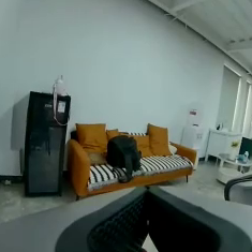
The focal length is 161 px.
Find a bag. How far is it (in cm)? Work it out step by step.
Pixel: (122, 152)
Endpoints: (106, 158), (139, 158)
Size in pixels = 139 - 106 = 33 px
True size ≈ 35.0 cm
Distance from the camera = focal length × true size / size in pixels = 161 × 35.0 / 33 = 170.8 cm
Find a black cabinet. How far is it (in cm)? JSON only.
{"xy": [44, 140], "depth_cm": 133.2}
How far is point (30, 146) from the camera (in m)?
1.26
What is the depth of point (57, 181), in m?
1.42
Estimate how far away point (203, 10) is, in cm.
238.9
